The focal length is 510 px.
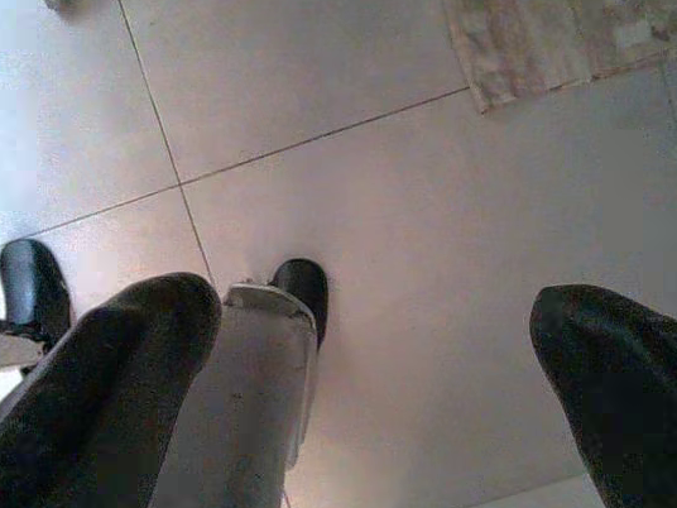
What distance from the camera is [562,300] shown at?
0.093m

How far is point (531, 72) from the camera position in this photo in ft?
1.899

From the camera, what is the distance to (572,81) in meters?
0.582

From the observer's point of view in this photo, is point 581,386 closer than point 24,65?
Yes

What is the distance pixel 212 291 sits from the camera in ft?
0.349

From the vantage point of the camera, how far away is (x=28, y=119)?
22.36 inches

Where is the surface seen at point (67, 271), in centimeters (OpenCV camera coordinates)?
(-31.8, 2.0, 58.0)

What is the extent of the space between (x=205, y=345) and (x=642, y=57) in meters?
0.649

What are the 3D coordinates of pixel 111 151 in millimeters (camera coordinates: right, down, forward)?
(-260, -118, 572)

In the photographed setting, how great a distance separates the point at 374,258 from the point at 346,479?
270 mm

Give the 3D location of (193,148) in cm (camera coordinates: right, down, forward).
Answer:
(-16.5, -12.0, 57.3)

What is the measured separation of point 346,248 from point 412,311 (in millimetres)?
107

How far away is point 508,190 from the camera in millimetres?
588

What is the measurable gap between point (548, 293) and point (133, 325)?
7.5 centimetres

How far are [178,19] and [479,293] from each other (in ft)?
1.511

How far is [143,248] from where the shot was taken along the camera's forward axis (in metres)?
0.579

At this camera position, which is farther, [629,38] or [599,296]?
[629,38]

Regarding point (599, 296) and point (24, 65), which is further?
point (24, 65)

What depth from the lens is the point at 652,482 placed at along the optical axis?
70mm

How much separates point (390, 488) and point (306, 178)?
1.258 feet

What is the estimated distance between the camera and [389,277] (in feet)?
1.945
